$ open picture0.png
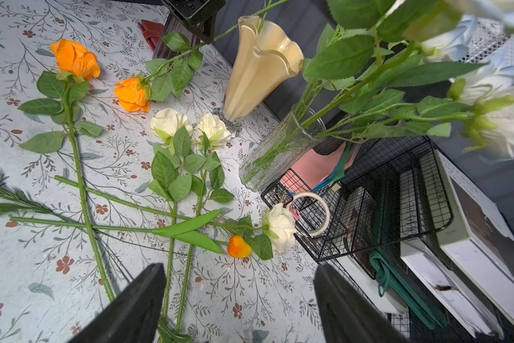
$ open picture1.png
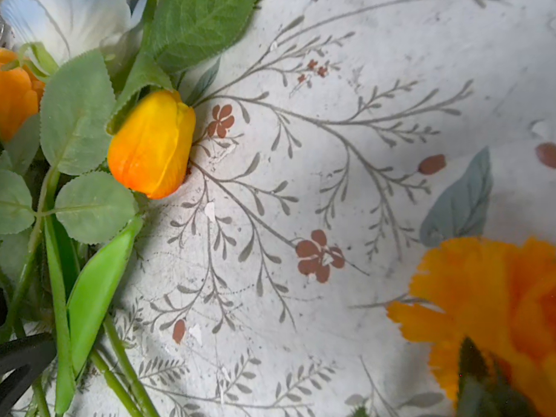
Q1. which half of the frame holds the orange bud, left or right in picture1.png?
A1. left

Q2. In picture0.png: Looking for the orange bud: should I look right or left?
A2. left

